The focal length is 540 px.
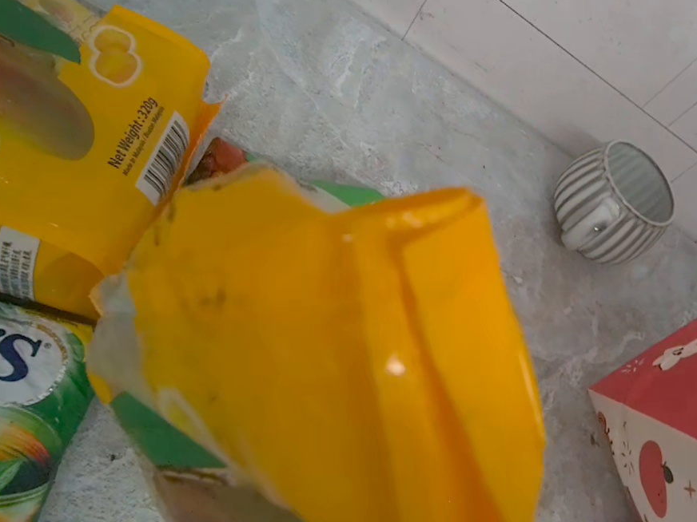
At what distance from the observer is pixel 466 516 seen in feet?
0.22

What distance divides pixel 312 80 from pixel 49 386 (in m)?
0.27

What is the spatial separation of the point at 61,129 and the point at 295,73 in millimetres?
204

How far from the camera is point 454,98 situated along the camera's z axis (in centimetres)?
48.7

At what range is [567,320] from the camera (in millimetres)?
425

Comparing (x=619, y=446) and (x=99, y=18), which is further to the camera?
(x=619, y=446)

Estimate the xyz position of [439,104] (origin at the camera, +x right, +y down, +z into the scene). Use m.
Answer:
(0.084, -0.131, 0.475)

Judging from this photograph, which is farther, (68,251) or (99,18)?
(99,18)

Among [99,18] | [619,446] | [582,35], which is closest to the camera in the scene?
[99,18]

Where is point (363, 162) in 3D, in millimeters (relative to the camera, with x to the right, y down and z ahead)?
(14, -69, 409)

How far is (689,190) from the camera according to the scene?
559 millimetres

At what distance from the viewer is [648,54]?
46.0 centimetres

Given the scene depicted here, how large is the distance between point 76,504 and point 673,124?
0.56 m

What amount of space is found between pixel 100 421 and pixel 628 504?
1.138 feet

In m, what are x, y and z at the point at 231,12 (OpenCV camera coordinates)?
(-0.082, -0.173, 0.420)

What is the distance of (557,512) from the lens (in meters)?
0.35

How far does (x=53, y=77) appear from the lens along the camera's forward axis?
0.853ft

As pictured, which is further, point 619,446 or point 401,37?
point 401,37

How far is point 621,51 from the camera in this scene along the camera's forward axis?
18.38 inches

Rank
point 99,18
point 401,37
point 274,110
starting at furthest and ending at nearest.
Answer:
point 401,37
point 274,110
point 99,18

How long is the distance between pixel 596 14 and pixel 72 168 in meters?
0.43

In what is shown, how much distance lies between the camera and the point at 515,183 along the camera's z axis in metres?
0.47

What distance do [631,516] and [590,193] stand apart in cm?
23.6
